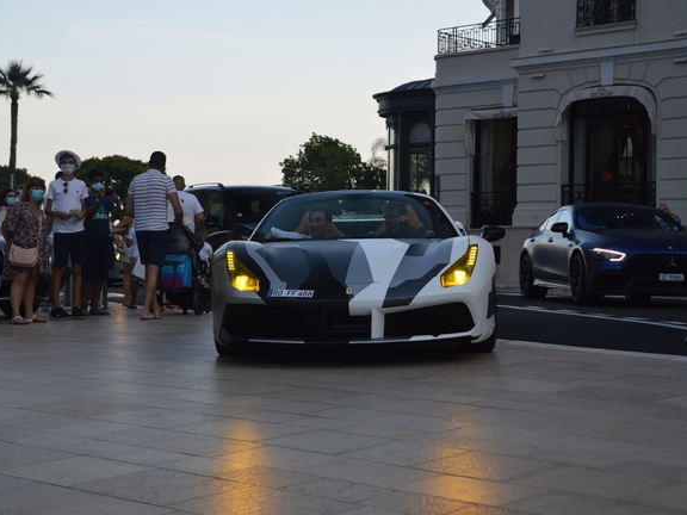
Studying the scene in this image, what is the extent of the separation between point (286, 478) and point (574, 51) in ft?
82.7

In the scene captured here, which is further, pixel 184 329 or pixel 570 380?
pixel 184 329

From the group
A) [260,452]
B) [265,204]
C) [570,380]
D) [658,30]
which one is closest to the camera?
[260,452]

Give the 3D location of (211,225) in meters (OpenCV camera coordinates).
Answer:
(-1.91, -0.46, 18.08)

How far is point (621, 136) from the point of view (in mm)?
29257

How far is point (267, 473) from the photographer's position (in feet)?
16.9

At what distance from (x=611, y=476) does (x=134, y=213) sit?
32.7 ft

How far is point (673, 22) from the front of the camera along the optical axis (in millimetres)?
26955

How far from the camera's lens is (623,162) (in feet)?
96.0

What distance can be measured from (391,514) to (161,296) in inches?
485

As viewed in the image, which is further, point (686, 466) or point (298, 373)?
point (298, 373)

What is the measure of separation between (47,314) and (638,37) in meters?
16.2

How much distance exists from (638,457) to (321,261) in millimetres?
3932

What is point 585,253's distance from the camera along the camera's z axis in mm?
16348

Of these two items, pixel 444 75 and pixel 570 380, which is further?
pixel 444 75

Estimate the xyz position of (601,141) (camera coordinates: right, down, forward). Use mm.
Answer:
(6147, -2768, 29557)

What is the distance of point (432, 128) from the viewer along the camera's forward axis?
134ft

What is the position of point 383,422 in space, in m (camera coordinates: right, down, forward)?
(0.21, 0.85, 6.40)

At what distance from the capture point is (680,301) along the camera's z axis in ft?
62.8

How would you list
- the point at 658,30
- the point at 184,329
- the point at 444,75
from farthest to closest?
1. the point at 444,75
2. the point at 658,30
3. the point at 184,329

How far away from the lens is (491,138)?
33342 mm

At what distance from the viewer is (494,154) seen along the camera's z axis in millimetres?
33216

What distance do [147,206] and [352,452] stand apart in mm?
8894
